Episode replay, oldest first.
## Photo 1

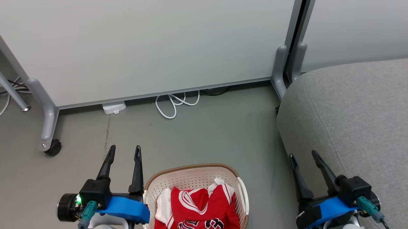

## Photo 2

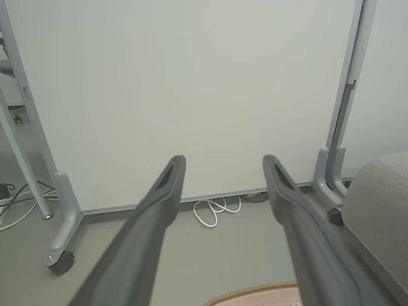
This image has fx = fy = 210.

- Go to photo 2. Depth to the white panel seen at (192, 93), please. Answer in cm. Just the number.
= 64.6
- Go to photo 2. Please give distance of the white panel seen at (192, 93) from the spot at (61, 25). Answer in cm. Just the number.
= 36.8
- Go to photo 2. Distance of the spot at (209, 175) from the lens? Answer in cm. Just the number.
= 78.4
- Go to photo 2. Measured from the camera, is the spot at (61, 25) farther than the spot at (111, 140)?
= No
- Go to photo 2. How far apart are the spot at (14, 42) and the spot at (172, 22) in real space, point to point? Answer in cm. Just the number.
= 40.3
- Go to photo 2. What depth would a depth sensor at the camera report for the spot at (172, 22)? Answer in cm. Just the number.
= 55.8
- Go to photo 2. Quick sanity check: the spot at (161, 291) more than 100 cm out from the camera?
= No
